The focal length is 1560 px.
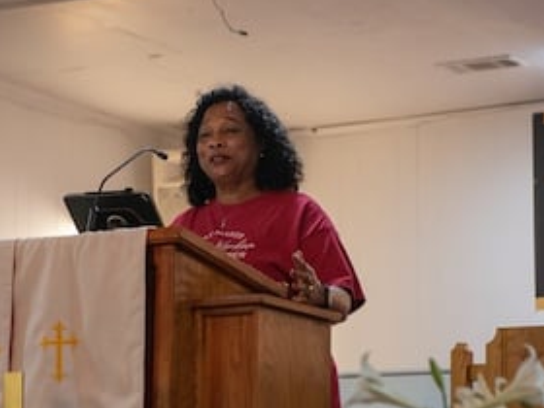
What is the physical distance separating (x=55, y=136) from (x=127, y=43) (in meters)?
1.34

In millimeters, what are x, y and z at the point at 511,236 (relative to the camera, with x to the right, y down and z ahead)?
(1324, 177, 8667)

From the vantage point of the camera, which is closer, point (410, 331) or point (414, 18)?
point (414, 18)

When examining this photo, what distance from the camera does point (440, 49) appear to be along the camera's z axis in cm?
760

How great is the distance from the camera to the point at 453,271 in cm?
884

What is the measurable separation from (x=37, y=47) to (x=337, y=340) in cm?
264

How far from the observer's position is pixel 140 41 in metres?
7.46

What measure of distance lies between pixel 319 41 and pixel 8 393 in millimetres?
4604

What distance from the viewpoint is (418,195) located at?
902cm

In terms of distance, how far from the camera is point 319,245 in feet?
12.3

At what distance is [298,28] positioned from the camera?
7.25 m

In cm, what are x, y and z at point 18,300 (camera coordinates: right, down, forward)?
(-52, 20, 319)

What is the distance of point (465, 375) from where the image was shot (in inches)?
201

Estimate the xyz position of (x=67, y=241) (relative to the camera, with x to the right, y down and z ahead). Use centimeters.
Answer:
(-42, 8, 318)

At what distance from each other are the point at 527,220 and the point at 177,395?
19.2 ft

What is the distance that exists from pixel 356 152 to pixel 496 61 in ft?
5.25

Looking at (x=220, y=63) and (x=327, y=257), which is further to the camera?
(x=220, y=63)

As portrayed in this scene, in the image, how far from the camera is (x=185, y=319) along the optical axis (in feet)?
10.1

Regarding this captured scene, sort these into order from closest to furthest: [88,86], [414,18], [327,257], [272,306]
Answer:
[272,306] → [327,257] → [414,18] → [88,86]

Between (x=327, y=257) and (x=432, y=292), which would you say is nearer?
(x=327, y=257)

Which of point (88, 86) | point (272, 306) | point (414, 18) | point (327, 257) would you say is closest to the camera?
point (272, 306)

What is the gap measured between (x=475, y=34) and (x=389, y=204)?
6.41 ft

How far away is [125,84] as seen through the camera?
327 inches
